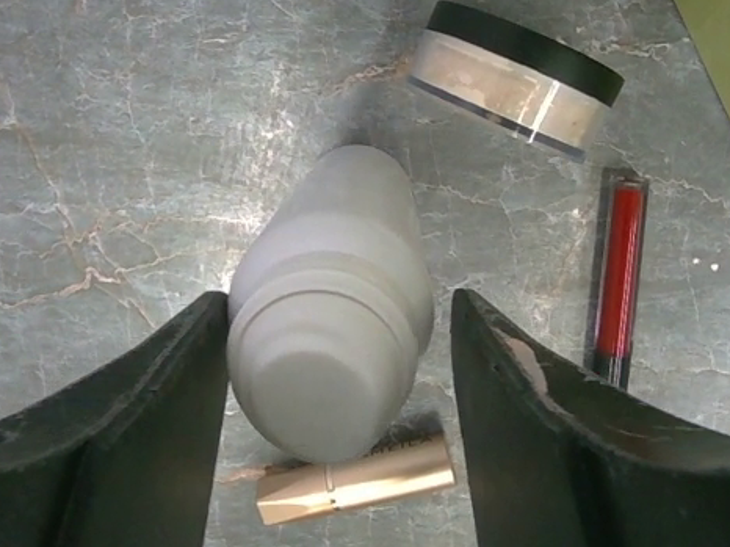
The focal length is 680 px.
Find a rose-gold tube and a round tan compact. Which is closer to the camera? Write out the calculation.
Rose-gold tube: at (354, 485), depth ≈ 26.4 cm
Round tan compact: at (511, 80), depth ≈ 18.4 cm
Comparison: 18.4 < 26.4
Closer: round tan compact
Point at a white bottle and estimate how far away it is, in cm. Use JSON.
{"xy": [332, 315], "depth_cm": 10.9}
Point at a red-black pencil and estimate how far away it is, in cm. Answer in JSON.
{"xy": [617, 276], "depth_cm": 24.6}
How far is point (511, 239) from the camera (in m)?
0.255
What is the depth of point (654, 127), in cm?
24.3
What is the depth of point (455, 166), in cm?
25.1
